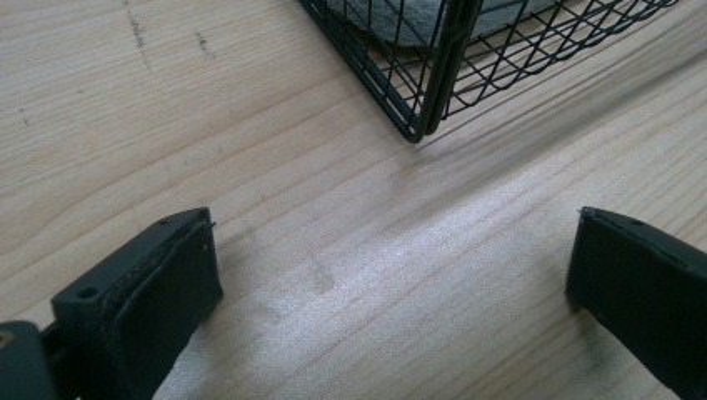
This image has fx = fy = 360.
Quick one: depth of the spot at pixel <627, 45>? About 5.4in.
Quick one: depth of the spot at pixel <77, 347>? About 2.1in.
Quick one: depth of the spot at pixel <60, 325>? About 2.0in.
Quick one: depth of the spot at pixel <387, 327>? About 3.7in.
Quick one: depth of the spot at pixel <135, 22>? About 5.6in.
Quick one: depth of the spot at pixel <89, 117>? About 4.8in.
